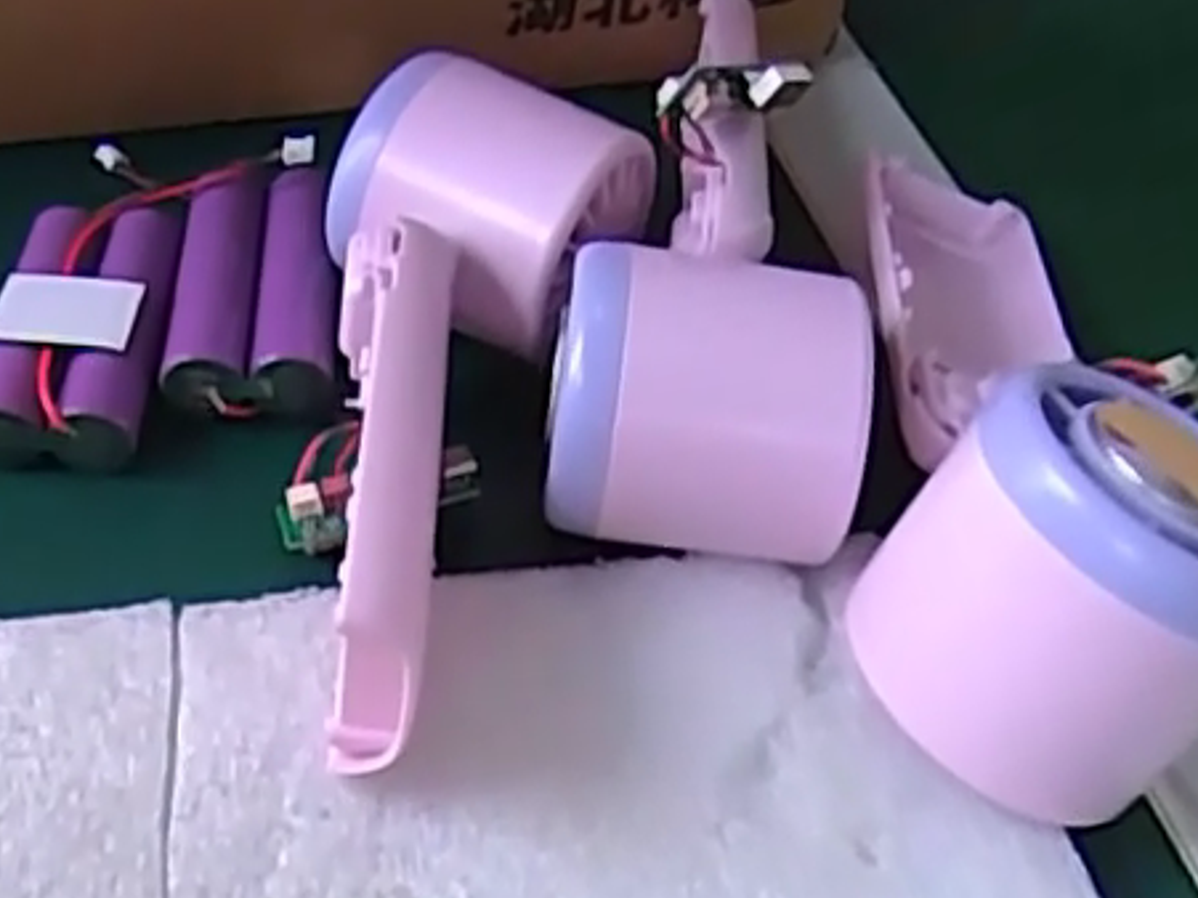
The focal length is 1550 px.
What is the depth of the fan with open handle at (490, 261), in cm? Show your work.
Edges: (631, 128), (335, 771)
Actual span ≈ 13.6 cm
Span in the image = √((631 − 335)² + (771 − 128)²) = 708 px
Distance from the camera = focal length × actual span ÷ span in the image = 1550 × 13.6 ÷ 708 = 29.8 cm
